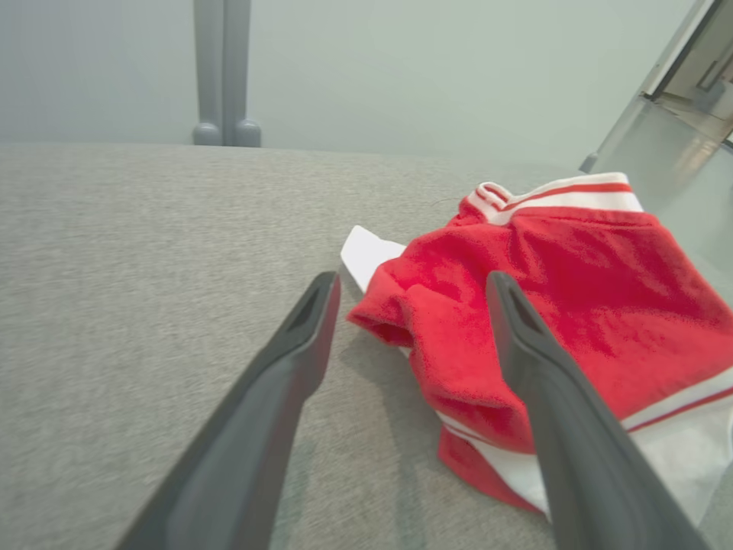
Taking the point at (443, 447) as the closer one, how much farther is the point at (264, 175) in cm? 13.8 cm
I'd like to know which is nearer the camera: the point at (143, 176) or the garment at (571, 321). the garment at (571, 321)
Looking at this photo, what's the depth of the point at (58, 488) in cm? 14.1 cm
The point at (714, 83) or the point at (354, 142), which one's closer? the point at (354, 142)
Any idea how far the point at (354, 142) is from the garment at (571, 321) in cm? 66.6 cm
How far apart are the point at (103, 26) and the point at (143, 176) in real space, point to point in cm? 35.1 cm
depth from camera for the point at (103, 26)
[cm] 47.0 cm
